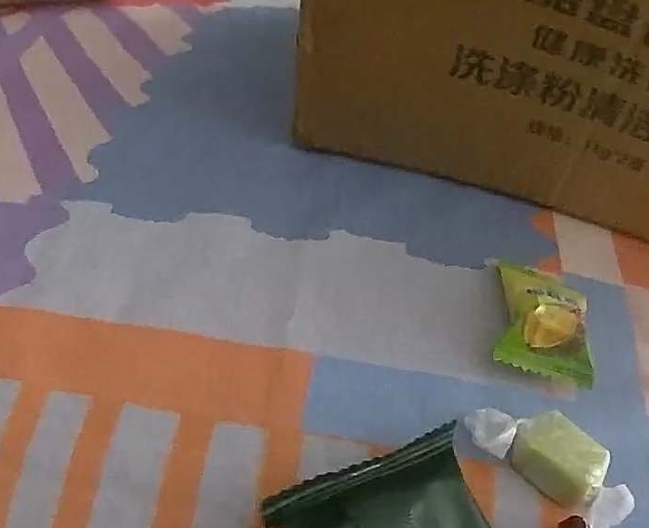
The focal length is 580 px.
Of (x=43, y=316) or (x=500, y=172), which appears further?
(x=500, y=172)

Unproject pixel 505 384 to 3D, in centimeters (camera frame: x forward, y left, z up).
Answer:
(15.8, -5.3, -3.4)

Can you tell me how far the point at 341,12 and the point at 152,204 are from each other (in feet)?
0.302

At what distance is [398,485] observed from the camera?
118 millimetres

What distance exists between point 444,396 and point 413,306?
1.27 inches

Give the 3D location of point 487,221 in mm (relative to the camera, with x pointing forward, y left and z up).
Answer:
(206, -59, 17)

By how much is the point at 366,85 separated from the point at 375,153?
0.102ft

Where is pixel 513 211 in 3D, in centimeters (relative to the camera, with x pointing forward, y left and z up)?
(21.2, -7.1, 2.2)

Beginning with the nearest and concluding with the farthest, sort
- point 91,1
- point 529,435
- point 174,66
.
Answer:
point 529,435, point 174,66, point 91,1

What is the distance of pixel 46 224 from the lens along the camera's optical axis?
193 millimetres

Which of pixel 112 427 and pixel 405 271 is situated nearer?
pixel 112 427

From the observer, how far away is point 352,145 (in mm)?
216

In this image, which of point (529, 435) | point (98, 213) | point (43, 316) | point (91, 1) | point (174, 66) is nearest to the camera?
point (529, 435)

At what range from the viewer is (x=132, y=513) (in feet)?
0.413

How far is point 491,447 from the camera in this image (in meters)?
0.141

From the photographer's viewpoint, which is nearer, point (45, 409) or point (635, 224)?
point (45, 409)

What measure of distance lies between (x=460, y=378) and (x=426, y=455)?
41 mm

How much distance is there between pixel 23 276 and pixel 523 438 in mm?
164

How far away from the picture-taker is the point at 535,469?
13.6 centimetres

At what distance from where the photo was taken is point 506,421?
14.5 cm

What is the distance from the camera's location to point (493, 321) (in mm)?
174

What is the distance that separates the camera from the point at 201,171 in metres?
0.214

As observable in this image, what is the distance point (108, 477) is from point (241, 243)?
8.7 centimetres
